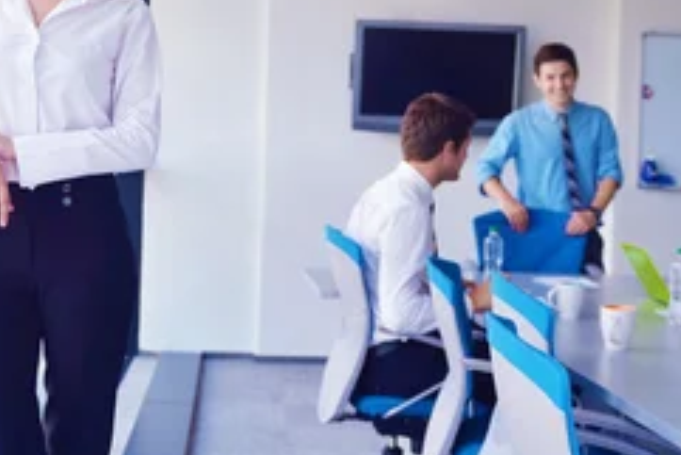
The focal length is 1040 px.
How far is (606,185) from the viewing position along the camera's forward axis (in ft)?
15.6

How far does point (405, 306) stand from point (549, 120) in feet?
6.93

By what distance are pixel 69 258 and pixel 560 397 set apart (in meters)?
0.85

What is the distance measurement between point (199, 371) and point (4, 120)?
414 cm

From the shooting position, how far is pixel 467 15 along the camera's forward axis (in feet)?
20.8

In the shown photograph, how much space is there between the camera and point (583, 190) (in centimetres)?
491

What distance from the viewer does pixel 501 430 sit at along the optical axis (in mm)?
2179

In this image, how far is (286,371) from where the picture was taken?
20.3 feet

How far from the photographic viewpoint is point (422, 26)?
6.21m

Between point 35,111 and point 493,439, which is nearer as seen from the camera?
point 35,111

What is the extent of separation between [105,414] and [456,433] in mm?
1089

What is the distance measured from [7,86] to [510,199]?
9.79 feet

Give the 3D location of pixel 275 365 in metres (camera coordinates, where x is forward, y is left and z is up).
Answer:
(6.31, 0.40, -0.83)

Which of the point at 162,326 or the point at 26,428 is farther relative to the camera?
the point at 162,326

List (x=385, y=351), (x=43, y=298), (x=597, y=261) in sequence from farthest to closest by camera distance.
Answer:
(x=597, y=261) → (x=385, y=351) → (x=43, y=298)

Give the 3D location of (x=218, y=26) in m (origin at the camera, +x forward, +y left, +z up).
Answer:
(6.26, 0.75, 1.23)

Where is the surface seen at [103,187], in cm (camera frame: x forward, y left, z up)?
(186, 43, 7)

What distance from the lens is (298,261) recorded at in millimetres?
6332

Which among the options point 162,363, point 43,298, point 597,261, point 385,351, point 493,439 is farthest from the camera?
point 162,363

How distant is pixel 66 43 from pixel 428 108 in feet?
5.27

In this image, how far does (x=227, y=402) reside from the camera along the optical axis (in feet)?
17.5

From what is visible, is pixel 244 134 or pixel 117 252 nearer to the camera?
pixel 117 252

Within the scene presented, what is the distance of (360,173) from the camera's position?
6.35 meters
